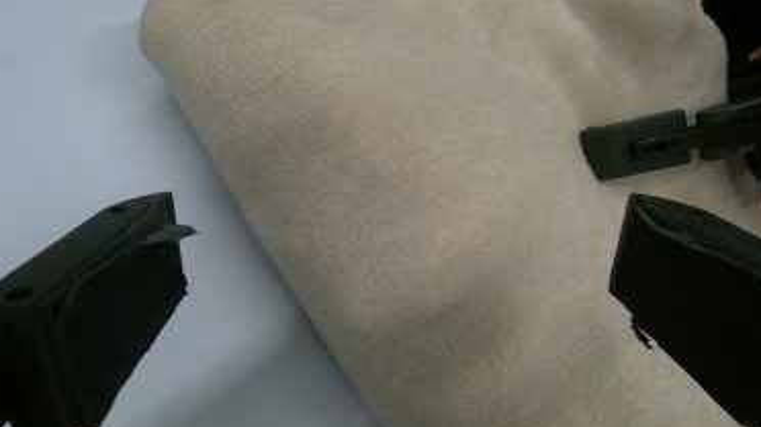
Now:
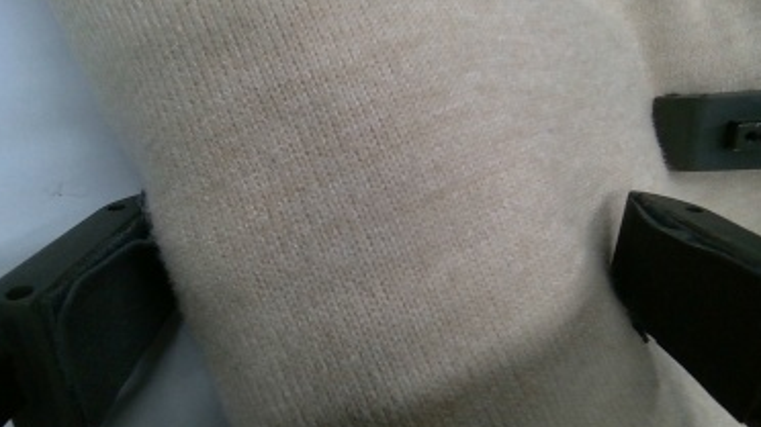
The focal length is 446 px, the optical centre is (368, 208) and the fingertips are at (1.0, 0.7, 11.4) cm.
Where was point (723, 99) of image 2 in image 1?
[622, 126]
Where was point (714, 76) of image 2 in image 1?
[615, 109]
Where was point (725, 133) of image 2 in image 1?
[629, 149]
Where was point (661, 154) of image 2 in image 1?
[591, 169]
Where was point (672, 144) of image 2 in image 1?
[596, 161]
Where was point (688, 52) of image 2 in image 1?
[593, 96]
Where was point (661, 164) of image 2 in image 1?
[593, 176]
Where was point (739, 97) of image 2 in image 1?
[632, 123]
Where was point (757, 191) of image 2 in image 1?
[670, 181]
